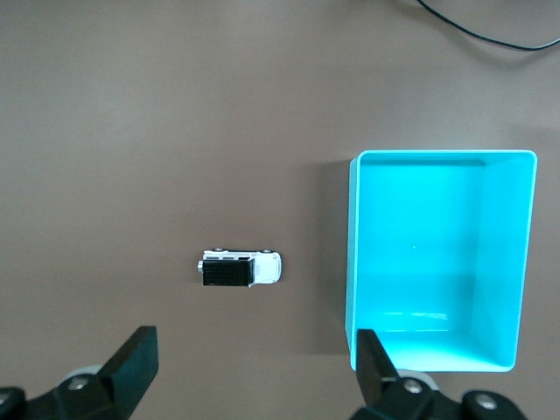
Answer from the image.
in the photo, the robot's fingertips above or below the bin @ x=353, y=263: Below.
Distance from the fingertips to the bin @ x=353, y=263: 336 millimeters.
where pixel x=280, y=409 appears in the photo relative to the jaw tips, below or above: Below.
